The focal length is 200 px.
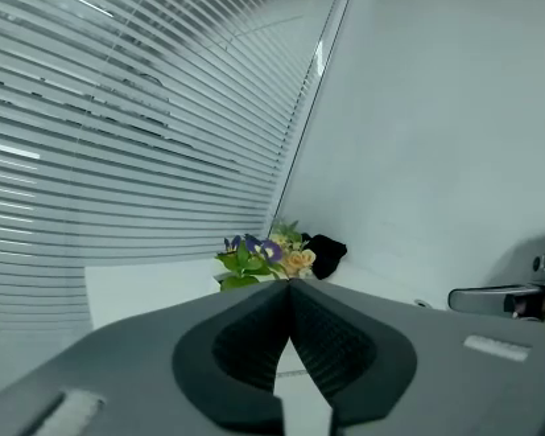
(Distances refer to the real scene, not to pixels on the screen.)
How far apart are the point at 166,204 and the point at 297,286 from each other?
383mm

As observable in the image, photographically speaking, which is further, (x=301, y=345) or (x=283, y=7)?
(x=283, y=7)

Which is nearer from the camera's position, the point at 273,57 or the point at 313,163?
the point at 273,57

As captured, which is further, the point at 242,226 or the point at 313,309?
the point at 242,226

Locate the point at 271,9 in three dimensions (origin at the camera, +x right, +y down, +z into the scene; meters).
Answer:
(-0.018, -0.545, 0.353)

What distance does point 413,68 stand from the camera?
582mm

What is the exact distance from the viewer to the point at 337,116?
80.3 cm

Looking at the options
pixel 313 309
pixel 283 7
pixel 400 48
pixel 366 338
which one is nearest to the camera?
pixel 366 338

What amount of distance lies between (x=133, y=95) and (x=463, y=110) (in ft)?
3.357

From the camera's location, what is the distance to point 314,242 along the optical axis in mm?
761

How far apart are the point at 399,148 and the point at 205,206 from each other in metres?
0.731

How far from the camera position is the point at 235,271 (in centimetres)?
28.6

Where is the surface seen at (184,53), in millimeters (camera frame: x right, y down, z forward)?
(-180, -305, 287)

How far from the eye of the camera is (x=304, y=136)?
1.959 ft

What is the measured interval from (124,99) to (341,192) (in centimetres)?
78.5

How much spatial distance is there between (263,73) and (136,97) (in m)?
0.332

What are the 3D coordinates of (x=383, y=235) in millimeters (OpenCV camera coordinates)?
(426, 81, 711)

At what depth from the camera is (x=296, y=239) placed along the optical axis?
0.536m

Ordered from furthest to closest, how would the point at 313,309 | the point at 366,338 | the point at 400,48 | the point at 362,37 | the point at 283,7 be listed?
1. the point at 362,37
2. the point at 400,48
3. the point at 283,7
4. the point at 313,309
5. the point at 366,338

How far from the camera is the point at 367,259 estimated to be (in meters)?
0.747

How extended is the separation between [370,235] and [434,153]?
1.343 feet

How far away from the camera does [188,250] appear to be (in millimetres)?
482

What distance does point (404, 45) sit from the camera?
58.7cm
